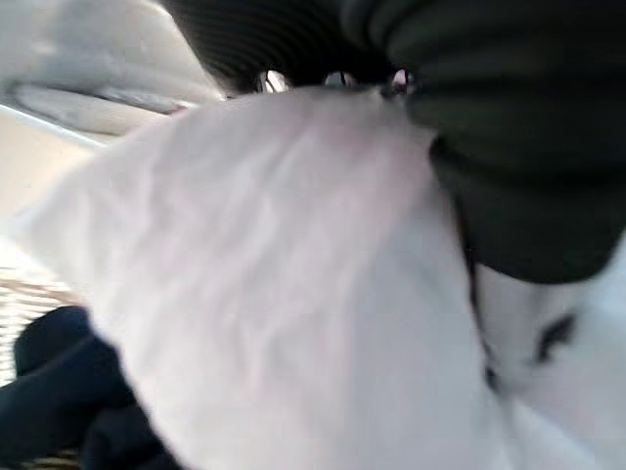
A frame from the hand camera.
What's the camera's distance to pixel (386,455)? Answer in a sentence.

Measured from the camera, pixel (386,455) is 7.6 centimeters away.

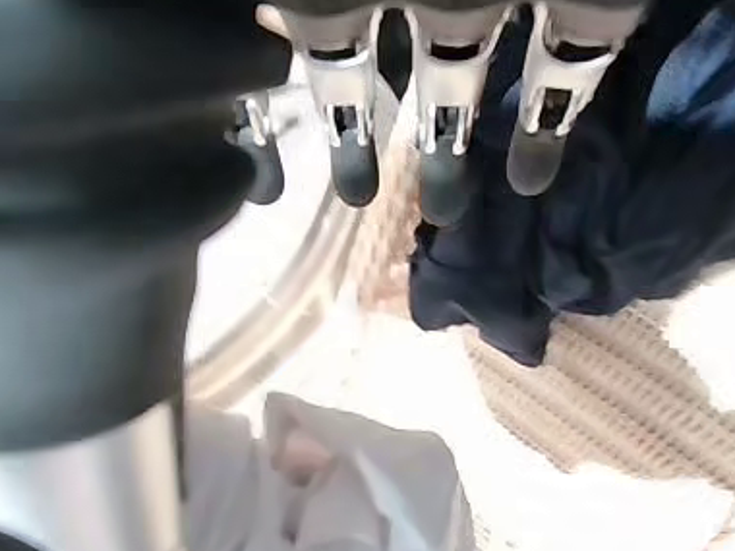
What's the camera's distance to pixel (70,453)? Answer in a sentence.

Measured from the camera, pixel (70,453) is 6.2 centimeters away.

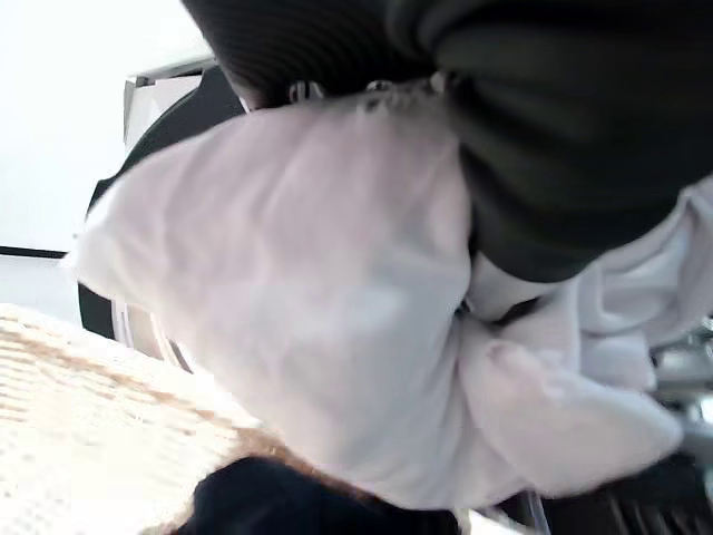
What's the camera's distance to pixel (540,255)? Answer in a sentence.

Measured from the camera, pixel (540,255) is 6.4 centimeters away.

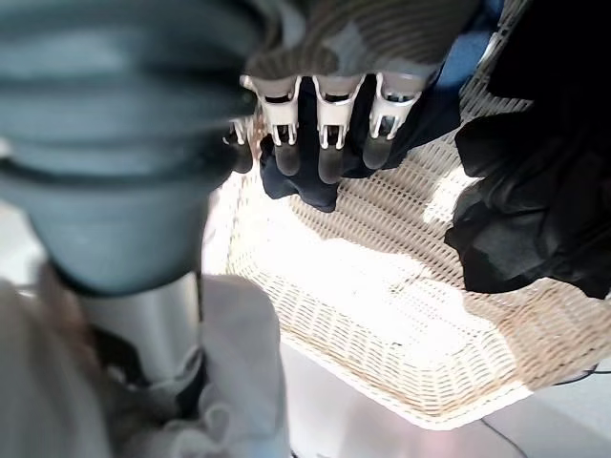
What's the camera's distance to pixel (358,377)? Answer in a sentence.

Measured from the camera, pixel (358,377) is 37.1 centimeters away.

